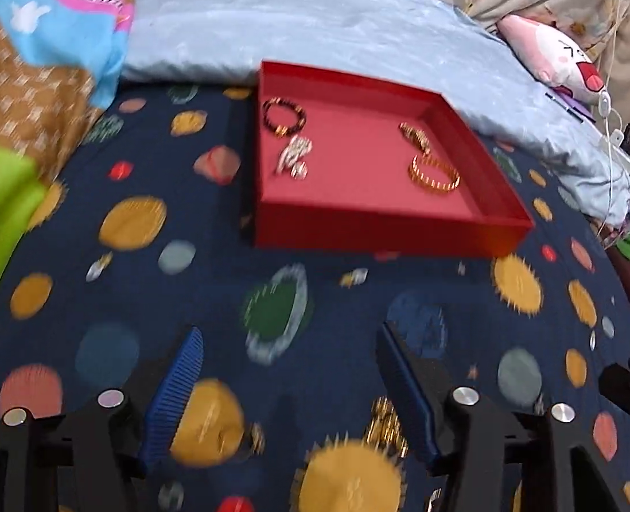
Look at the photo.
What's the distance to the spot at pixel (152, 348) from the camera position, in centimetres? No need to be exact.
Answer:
I'd say 19 cm.
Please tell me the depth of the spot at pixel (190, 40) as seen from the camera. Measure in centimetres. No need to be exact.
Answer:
38 cm.
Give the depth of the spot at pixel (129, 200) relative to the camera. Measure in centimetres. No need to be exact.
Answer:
The depth is 25 cm.
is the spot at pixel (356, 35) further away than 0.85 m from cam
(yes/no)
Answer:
No.
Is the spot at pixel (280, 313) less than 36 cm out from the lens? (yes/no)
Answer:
Yes.
